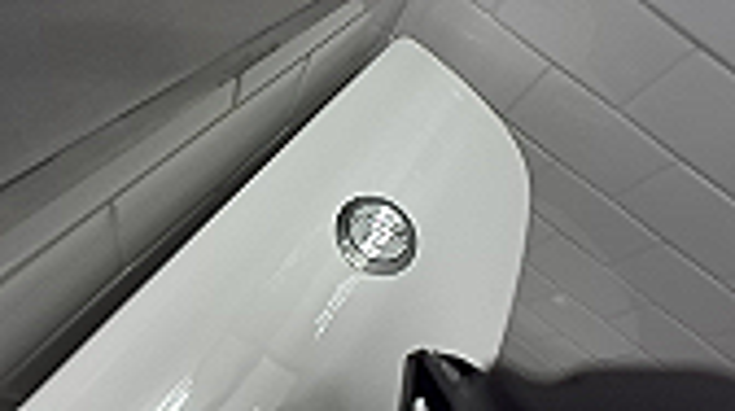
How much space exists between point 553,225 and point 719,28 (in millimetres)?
265

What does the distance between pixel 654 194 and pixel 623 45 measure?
0.565 ft

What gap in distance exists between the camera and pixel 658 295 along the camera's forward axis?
0.504 metres

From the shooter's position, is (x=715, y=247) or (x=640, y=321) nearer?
(x=715, y=247)

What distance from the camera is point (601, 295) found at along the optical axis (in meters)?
0.549

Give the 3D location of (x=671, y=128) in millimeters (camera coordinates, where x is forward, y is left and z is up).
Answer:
(404, -321, 91)

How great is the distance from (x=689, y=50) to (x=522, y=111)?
0.523 ft

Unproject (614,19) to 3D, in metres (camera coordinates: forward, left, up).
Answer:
(0.383, -0.248, 0.194)

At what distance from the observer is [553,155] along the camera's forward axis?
48.4 cm

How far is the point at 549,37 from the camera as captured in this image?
0.418 metres

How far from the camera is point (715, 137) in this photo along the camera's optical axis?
1.271 feet

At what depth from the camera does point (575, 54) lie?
1.362ft

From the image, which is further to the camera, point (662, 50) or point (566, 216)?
point (566, 216)

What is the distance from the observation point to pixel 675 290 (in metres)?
0.489

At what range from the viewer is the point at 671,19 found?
14.14 inches

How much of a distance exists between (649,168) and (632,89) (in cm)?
9.2

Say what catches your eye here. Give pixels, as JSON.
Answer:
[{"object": "flush button", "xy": [374, 233]}]
